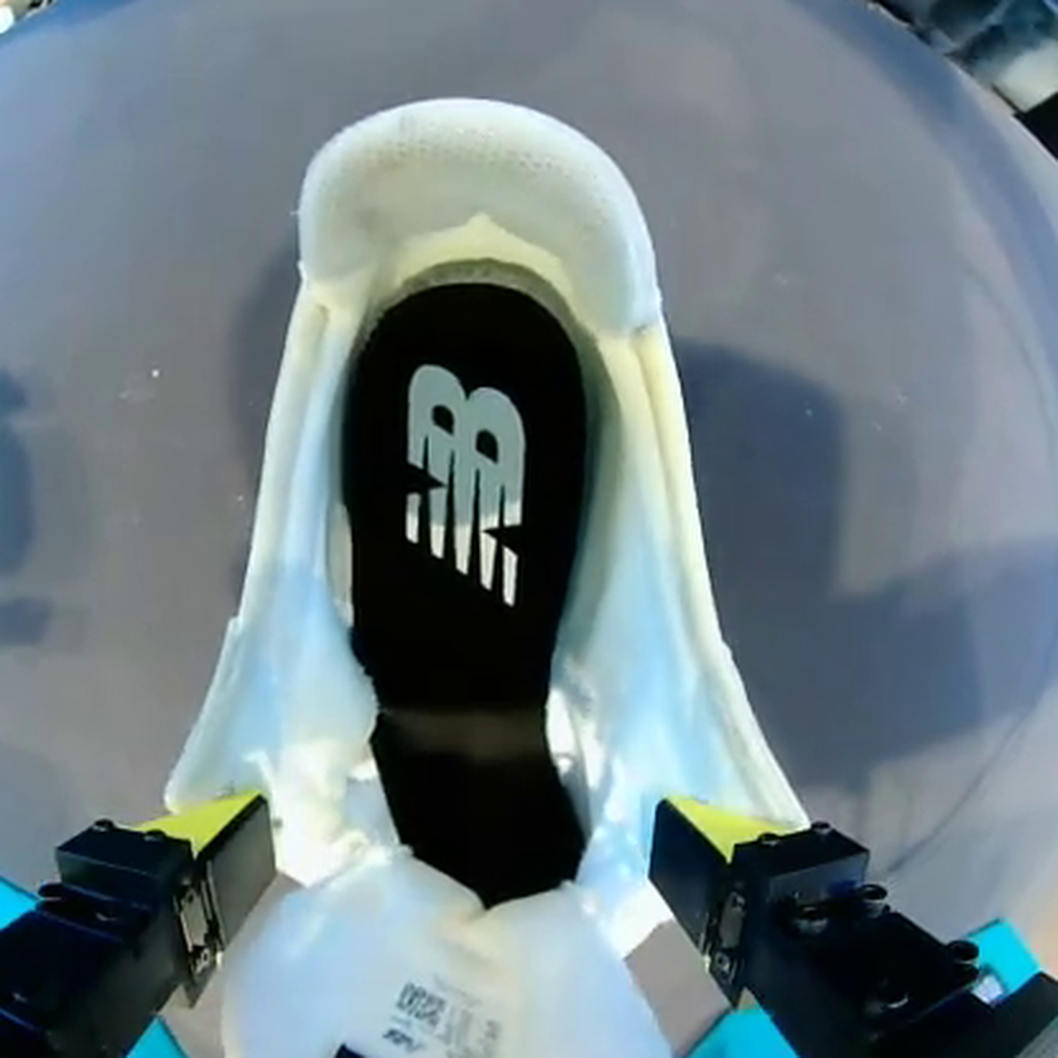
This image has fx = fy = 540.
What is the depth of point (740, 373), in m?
0.16
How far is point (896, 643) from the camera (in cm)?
17.9
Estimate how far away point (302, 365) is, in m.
0.09
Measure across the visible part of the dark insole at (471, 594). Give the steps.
Actual span: about 5.7 cm
Edge pixels: (353, 594), (567, 594)
Span in the image = 567 - 353 = 214 px
